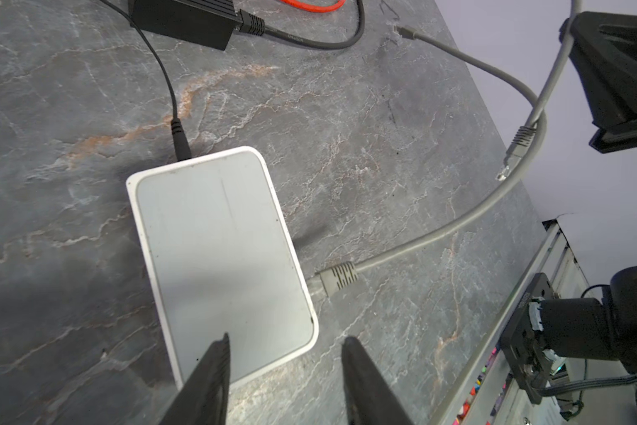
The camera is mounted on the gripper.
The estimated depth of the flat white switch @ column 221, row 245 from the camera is 14.5 cm.
